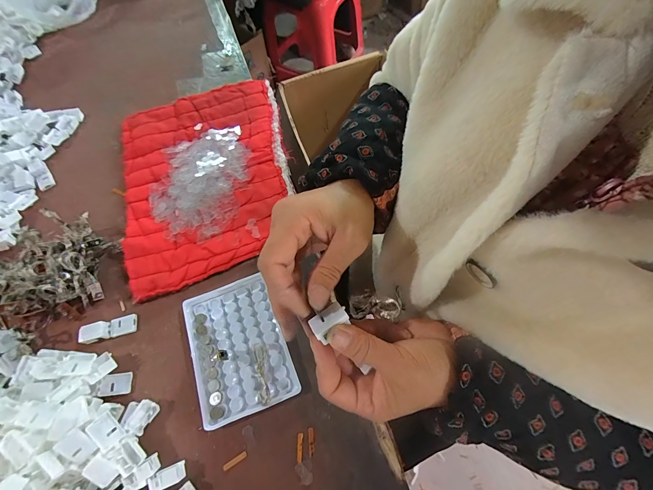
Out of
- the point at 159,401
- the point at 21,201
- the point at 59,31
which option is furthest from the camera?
the point at 59,31

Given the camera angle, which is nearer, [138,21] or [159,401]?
[159,401]

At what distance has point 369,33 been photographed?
5.556ft

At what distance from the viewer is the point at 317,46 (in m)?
1.252

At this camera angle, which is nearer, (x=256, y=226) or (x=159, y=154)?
(x=256, y=226)

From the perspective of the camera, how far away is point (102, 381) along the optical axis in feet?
0.966

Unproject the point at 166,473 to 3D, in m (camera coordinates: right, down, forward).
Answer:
(-0.136, 0.195, 0.253)

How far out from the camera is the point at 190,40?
0.553 meters

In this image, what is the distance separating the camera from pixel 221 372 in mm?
296

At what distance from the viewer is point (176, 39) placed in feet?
1.820

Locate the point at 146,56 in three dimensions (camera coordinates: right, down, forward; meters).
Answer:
(-0.331, -0.348, 0.547)

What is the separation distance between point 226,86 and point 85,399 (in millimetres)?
450

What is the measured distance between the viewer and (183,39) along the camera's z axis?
55.3cm

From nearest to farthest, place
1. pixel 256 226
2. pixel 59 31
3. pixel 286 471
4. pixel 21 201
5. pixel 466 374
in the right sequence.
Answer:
pixel 466 374 < pixel 286 471 < pixel 256 226 < pixel 21 201 < pixel 59 31

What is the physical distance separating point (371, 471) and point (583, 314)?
0.208 metres

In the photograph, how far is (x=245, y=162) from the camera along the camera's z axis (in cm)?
40.3

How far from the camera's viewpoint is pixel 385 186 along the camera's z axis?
251 mm

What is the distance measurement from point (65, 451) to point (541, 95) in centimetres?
40.5

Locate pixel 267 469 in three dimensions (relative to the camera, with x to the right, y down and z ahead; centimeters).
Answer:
(-5.2, 19.8, 26.2)

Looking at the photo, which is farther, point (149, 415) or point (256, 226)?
point (256, 226)

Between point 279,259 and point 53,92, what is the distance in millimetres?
598

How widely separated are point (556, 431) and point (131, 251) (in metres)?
0.436

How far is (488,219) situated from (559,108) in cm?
5.7
